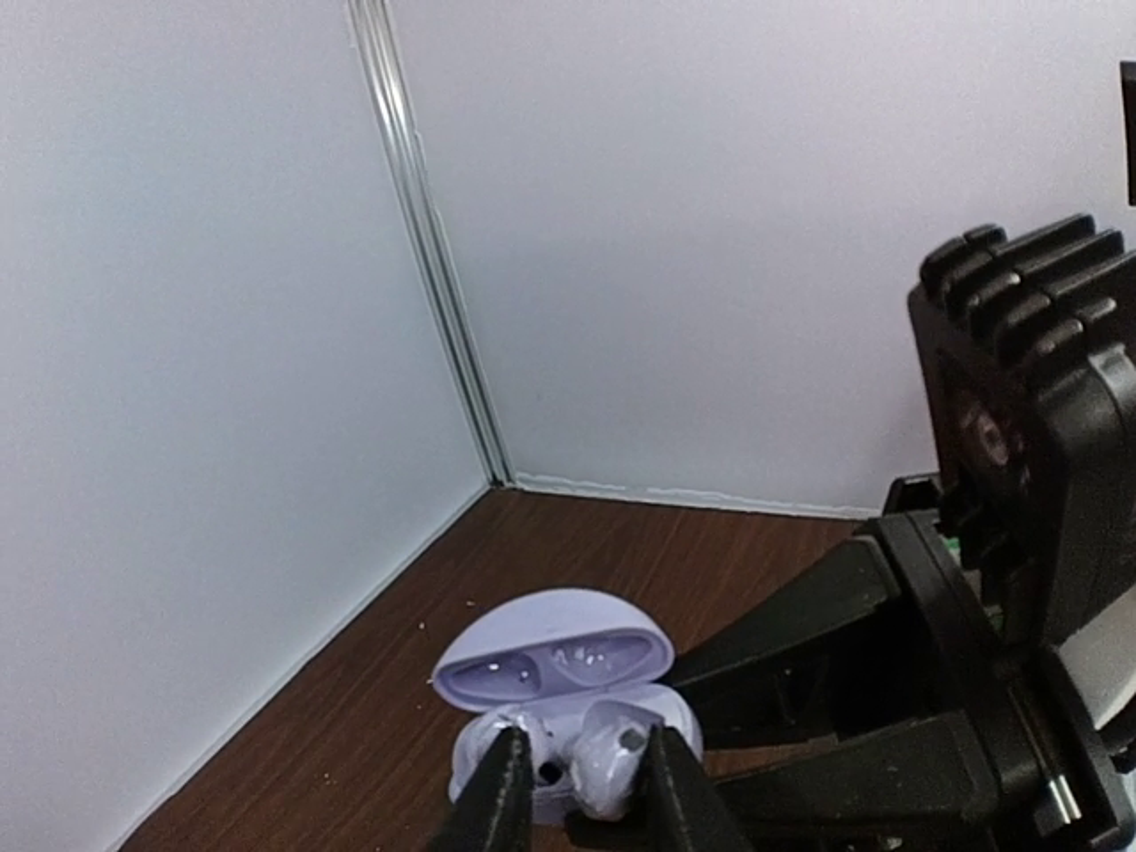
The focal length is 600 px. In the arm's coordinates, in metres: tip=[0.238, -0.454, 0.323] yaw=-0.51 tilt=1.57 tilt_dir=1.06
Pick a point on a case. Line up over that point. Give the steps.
Case: pixel (560, 661)
Where the gripper would land: (595, 766)
Gap right in the image ≈ -0.004 m
Gap up in the image ≈ 0.016 m
Image right, in the arm's axes = (cos(yaw), sin(yaw)) = (cos(-0.51), sin(-0.51)) = (0.873, -0.488)
Image up, in the arm's axes = (-sin(yaw), cos(yaw)) = (0.488, 0.873)
Move = gap right · image right + gap up · image up = -0.004 · (0.873, -0.488) + 0.016 · (0.488, 0.873) = (0.004, 0.016) m
New position = tip + move = (0.238, -0.454) + (0.004, 0.016) = (0.242, -0.438) m
Length of the move = √(0.004² + 0.016²) = 0.016 m
Already lined up (within 0.02 m)? 0.016 < 0.02, so yes
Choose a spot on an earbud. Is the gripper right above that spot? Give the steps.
Earbud: pixel (613, 760)
Where the gripper would land: (595, 766)
Gap right in the image ≈ 0.004 m
Gap up in the image ≈ -0.005 m
Image right, in the arm's axes = (cos(yaw), sin(yaw)) = (cos(-0.51), sin(-0.51)) = (0.873, -0.488)
Image up, in the arm's axes = (-sin(yaw), cos(yaw)) = (0.488, 0.873)
Move = gap right · image right + gap up · image up = 0.004 · (0.873, -0.488) + (-0.005) · (0.488, 0.873) = (0.001, -0.006) m
New position = tip + move = (0.238, -0.454) + (0.001, -0.006) = (0.239, -0.460) m
Length of the move = √(0.001² + (-0.006)²) = 0.006 m
Lined up (within 0.02 m)? 0.006 < 0.02, so yes
